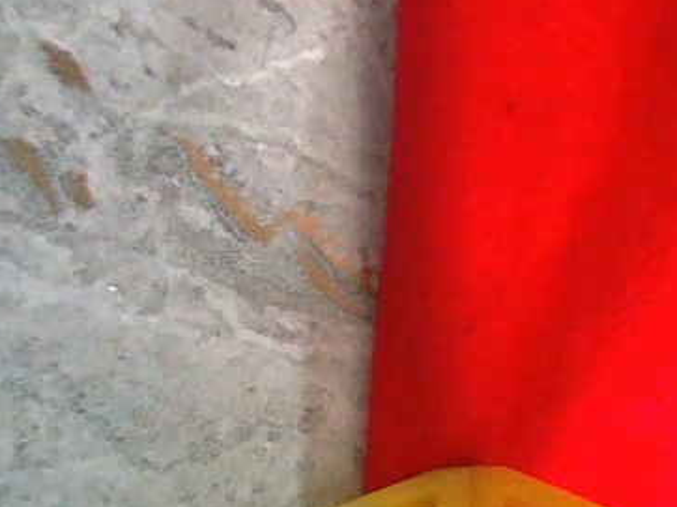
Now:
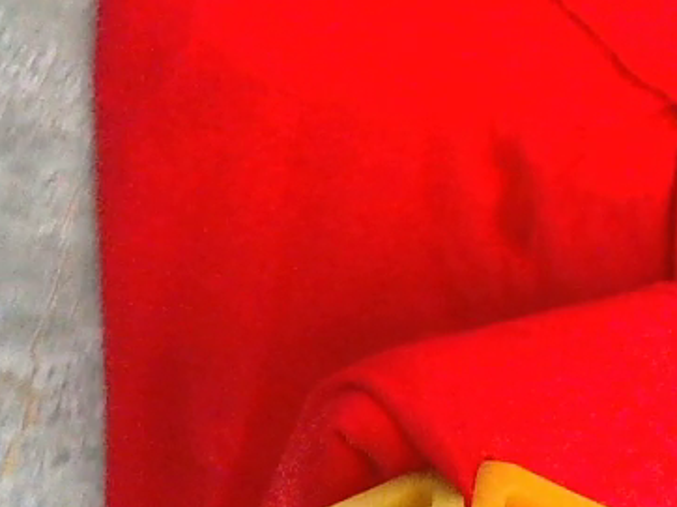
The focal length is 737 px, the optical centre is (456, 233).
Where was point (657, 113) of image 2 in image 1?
out of view
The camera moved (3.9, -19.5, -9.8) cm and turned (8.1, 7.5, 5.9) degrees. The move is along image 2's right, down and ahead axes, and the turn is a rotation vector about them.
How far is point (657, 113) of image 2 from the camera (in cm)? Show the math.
Same point in image 1: out of view, so can't triangulate
Depth by eye: about 22.4 cm
